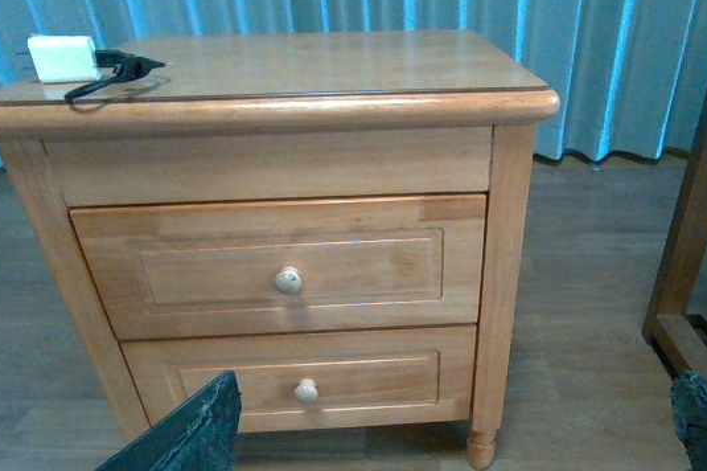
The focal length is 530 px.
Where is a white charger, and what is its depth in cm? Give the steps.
Pixel: (64, 60)
Edge pixels: (64, 36), (64, 81)
Size in the image = 81 − 36 = 45 px
Actual size ≈ 3.6 cm
Distance = focal length × actual size ÷ size in the image = 530 × 3.6 ÷ 45 = 42.4 cm
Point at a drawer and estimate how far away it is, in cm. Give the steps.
Pixel: (381, 262)
Edge pixels: (92, 274), (482, 260)
Size in the image = √((482 − 92)² + (274 − 260)²) = 390 px
Actual size ≈ 36.9 cm
Distance = focal length × actual size ÷ size in the image = 530 × 36.9 ÷ 390 = 50.1 cm
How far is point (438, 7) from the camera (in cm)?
148.9
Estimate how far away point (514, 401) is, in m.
0.801
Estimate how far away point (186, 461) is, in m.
0.079
